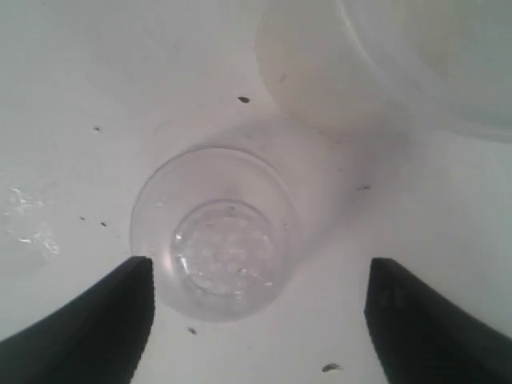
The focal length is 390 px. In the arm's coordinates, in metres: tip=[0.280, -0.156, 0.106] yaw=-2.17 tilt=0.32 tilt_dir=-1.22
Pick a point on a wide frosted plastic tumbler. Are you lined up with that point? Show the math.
Wide frosted plastic tumbler: pixel (400, 63)
Going straight down, the gripper lands at: (223, 213)
Error right in the picture: about 0.104 m
Error up in the picture: about 0.085 m
Picture right, in the arm's axes = (cos(yaw), sin(yaw)) = (cos(-2.17), sin(-2.17)) = (-0.564, -0.826)
Picture up, in the arm's axes = (-sin(yaw), cos(yaw)) = (0.826, -0.564)
Move = error right * picture right + error up * picture up = 0.104 * (-0.564, -0.826) + 0.085 * (0.826, -0.564) = (0.012, -0.134) m
Target = tip + move = (0.280, -0.156) + (0.012, -0.134) = (0.292, -0.290) m
Length of the move = sqrt(0.012^2 + (-0.134)^2) = 0.135 m
Lined up (within 0.02 m)? 0.135 >= 0.02, so no
